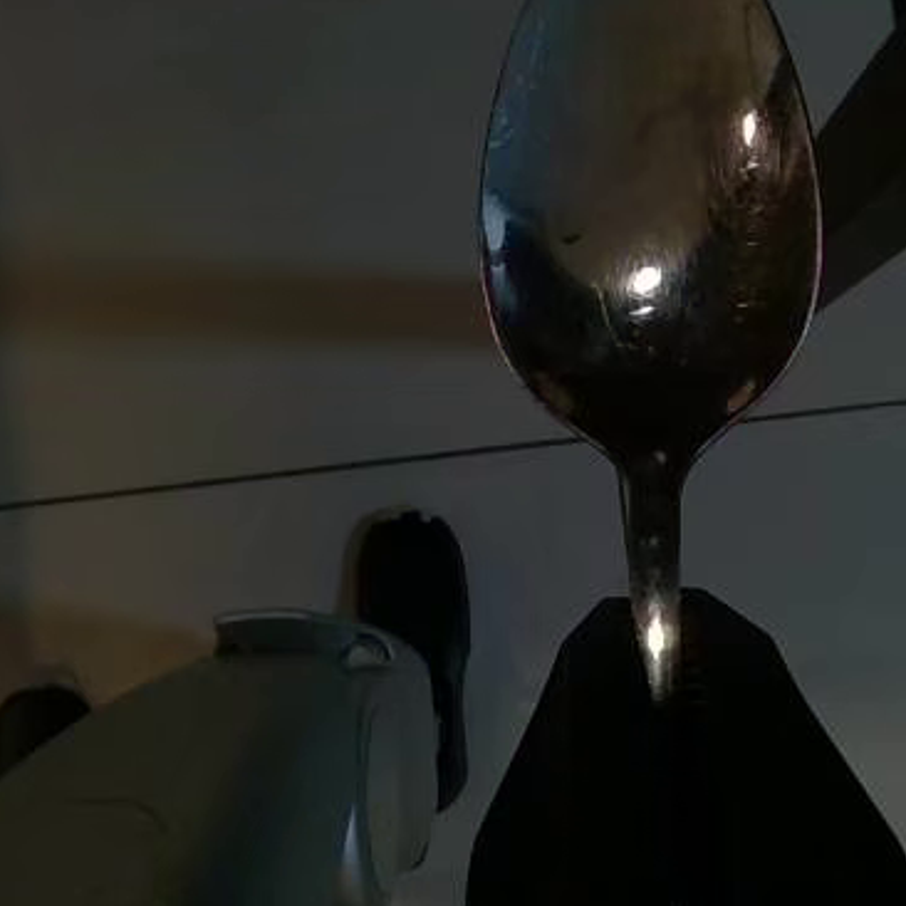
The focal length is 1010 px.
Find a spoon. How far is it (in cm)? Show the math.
Position in the image: (649, 206)
Endpoints: (488, 314), (813, 314)
Size in pixels = 813 - 488 = 325 px
Physical size ≈ 3.5 cm
Distance from the camera = focal length × physical size / size in pixels = 1010 × 3.5 / 325 = 10.9 cm
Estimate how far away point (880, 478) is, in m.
0.648
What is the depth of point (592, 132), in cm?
10.6
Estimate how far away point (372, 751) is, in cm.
28.2
